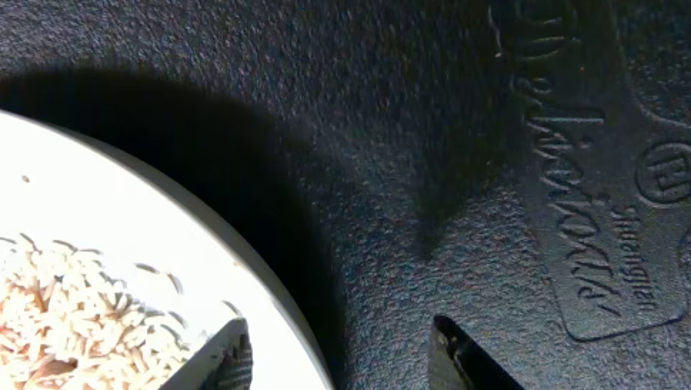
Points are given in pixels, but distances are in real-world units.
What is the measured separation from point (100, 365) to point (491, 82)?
0.409 feet

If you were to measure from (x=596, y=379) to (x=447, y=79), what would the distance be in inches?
3.28

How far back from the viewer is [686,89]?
9.2 centimetres

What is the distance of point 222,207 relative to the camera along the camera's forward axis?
11.7 cm

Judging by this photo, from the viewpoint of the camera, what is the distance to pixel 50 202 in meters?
0.114

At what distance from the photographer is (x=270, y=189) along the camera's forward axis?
0.113m

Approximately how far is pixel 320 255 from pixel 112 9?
0.076m

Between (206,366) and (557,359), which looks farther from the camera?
(557,359)

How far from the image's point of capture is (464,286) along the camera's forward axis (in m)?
0.114

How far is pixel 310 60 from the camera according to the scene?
10.2 cm

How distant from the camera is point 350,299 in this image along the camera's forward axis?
119mm

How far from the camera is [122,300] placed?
12.2 cm

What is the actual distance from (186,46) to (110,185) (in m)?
0.036

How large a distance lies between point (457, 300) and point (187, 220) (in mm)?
67

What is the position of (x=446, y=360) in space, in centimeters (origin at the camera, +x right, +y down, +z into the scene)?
(1.8, 2.9, 8.2)

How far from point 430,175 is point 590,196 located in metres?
0.035

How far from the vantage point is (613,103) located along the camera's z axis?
9.5 cm

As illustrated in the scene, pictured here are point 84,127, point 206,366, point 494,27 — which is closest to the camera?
point 206,366

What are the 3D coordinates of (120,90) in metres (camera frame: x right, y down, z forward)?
(-0.054, -0.025, 0.111)

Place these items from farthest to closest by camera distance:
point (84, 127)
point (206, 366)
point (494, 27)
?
point (84, 127)
point (494, 27)
point (206, 366)

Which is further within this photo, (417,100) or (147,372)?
(147,372)

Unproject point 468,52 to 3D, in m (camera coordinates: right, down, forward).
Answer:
(0.026, -0.030, 0.096)
